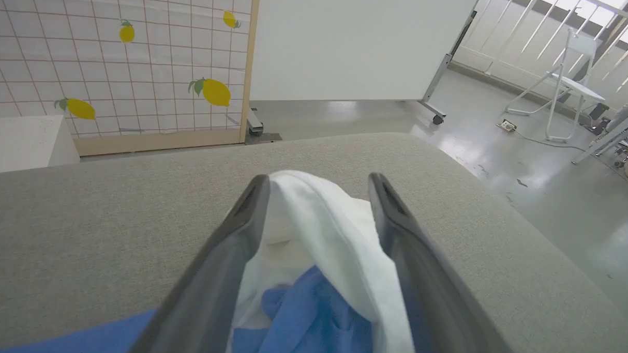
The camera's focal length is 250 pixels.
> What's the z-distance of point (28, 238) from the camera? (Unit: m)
approximately 0.186 m
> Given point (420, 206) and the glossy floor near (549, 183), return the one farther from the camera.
the glossy floor near (549, 183)
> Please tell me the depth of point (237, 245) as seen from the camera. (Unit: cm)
approximately 7.8 cm
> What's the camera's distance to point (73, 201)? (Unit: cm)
approximately 22.1 cm
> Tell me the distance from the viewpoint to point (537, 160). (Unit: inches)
approximately 58.2 in
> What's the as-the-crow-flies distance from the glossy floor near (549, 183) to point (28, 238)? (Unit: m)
approximately 1.845 m
